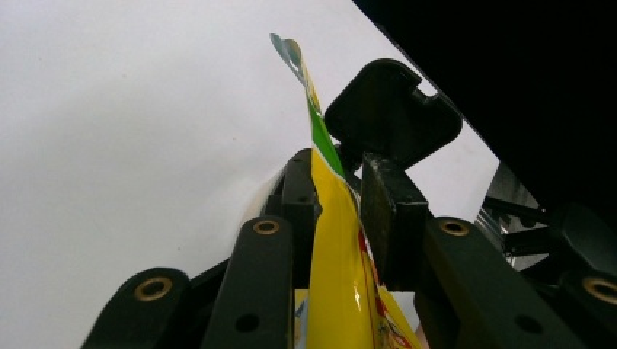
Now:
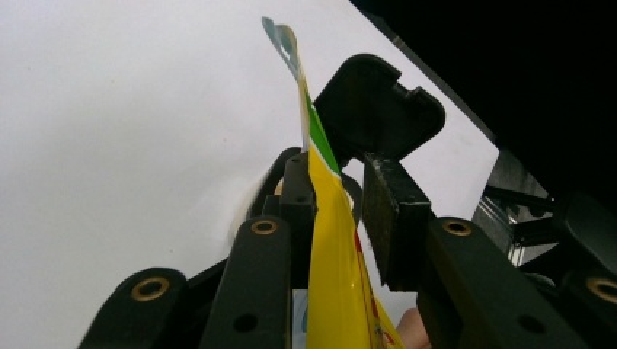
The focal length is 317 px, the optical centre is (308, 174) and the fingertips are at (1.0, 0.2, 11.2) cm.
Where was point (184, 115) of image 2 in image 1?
[194, 113]
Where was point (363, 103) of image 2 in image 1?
[380, 108]
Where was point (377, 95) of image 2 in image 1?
[395, 100]
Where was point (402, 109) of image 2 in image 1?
[419, 115]
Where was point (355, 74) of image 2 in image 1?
[376, 78]
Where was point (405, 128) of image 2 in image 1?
[420, 134]
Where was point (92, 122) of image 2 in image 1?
[102, 116]
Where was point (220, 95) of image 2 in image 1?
[231, 94]
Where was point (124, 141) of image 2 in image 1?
[134, 137]
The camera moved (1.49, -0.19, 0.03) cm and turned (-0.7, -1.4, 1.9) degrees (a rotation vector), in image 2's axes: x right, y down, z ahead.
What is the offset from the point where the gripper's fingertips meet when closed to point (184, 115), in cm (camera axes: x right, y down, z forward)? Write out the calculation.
Same point in image 1: (194, 113)
Lens distortion: small
Without the rotation = (194, 113) rotated by (0.7, 1.4, -1.9) degrees = (200, 113)
Disparity in x = 200 − 184 = 16 px
Pixels from centre = 200 − 308 = -108 px
Depth = (focal length × move right − pixels from centre × move ahead) / disparity = (317 × 1.49 − (-108) × 0.03) / 16 = (472.33 − (-3.24)) / 16 = 475.57 / 16 = 29.7 cm
Right of the camera = (x − centre x) × depth / focal length = (184 − 308) × 29.7 / 317 = -11.6 cm
Down from the camera = (y − centre y) × depth / focal length = (115 − 174) × 29.7 / 317 = -5.5 cm
From the fingertips = (right, down, depth) − fingertips = (-11.6, -5.5, 29.7) − (1.0, 0.2, 11.2) = (-12.6, -5.7, 18.5) cm
Is that point where the fingertips would close? no
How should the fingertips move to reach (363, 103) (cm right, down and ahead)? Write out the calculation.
Same point in image 1: (380, 108)
Lens distortion: small
Without the rotation = (380, 108) rotated by (0.7, 1.4, -1.9) degrees = (386, 101)
Disparity in x = 386 − 363 = 23 px
Pixels from centre = 386 − 308 = 78 px
Depth = (focal length × move right − pixels from centre × move ahead) / disparity = (317 × 1.49 − 78 × 0.03) / 23 = (472.33 − 2.34) / 23 = 469.99 / 23 = 20.4 cm
Right of the camera = (x − centre x) × depth / focal length = (363 − 308) × 20.4 / 317 = 3.5 cm
Down from the camera = (y − centre y) × depth / focal length = (103 − 174) × 20.4 / 317 = -4.6 cm
From the fingertips = (right, down, depth) − fingertips = (3.5, -4.6, 20.4) − (1.0, 0.2, 11.2) = (2.5, -4.8, 9.2) cm
Is that point where the fingertips would close? no
